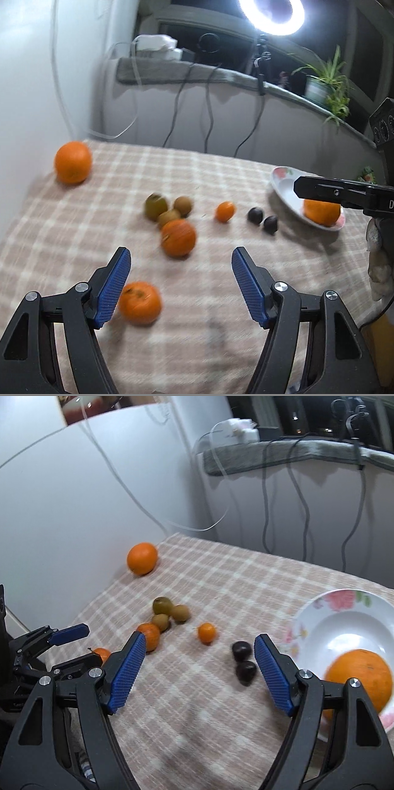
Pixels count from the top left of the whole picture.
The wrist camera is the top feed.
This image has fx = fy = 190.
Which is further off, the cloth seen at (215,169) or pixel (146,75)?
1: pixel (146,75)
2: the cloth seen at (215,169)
1: pixel (146,75)
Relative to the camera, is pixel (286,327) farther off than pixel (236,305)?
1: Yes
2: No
2: No
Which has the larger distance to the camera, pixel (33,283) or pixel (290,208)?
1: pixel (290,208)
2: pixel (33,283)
1: pixel (290,208)
